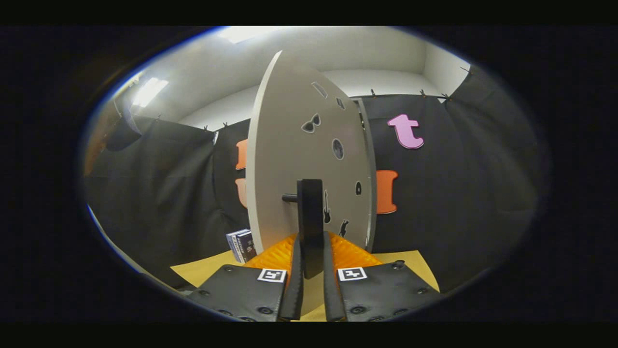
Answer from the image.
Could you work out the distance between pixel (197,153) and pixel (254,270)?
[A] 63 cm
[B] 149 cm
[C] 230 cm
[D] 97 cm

[B]

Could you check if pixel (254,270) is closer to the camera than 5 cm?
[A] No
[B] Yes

[A]

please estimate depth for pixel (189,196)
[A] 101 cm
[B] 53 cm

[A]

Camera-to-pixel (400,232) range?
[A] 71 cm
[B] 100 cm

[A]

